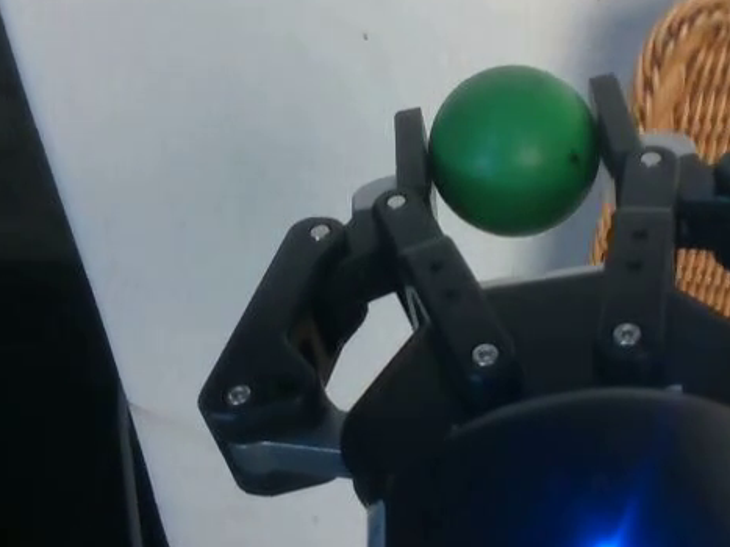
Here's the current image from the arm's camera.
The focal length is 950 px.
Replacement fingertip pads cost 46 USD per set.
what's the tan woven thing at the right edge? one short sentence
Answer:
It looks like a wicker basket.
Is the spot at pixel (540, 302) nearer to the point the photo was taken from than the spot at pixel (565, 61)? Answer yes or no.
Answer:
Yes
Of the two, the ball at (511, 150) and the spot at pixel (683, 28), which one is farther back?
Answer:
The spot at pixel (683, 28)
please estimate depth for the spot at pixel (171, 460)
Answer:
69.6 cm
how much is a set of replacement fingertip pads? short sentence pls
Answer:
A set of replacement fingertip pads costs 46 USD.
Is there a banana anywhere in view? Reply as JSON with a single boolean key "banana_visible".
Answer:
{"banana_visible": false}
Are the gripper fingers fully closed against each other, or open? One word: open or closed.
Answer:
Open
